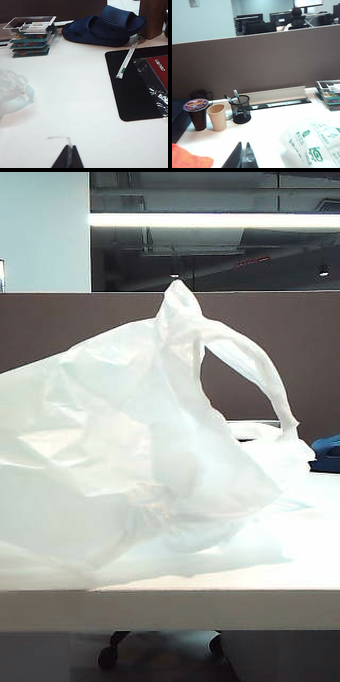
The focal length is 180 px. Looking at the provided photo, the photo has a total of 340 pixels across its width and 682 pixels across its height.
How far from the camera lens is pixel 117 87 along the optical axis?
18.89 inches

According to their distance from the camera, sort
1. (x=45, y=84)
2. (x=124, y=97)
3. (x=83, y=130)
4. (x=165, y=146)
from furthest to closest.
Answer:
(x=45, y=84) → (x=124, y=97) → (x=83, y=130) → (x=165, y=146)

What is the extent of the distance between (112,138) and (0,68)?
0.367 m

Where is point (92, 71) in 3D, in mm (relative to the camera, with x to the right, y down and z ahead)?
(25, -39, 548)

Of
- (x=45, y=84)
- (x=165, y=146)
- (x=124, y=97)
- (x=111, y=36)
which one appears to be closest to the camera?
(x=165, y=146)

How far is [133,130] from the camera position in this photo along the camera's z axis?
0.384 meters

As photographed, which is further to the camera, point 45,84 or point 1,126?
point 45,84

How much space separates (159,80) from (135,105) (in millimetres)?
112

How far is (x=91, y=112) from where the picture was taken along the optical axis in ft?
1.417

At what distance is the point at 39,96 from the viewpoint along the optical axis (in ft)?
1.615

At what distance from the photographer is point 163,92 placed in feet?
1.465

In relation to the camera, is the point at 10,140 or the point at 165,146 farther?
the point at 10,140

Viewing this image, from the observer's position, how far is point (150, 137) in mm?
369

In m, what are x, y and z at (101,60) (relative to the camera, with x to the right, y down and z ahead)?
(0.057, -0.076, 0.583)

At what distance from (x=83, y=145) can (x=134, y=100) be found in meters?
0.167

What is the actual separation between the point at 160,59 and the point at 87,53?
0.236 meters

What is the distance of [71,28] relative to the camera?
2.238 feet

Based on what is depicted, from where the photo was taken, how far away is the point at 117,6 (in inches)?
35.84

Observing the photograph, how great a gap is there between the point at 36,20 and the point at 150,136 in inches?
22.70

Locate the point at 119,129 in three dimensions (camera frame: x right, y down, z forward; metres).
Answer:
(0.076, 0.098, 0.390)

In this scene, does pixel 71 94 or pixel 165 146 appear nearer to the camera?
pixel 165 146

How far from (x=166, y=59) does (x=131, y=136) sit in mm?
288

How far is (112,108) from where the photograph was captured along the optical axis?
434 millimetres
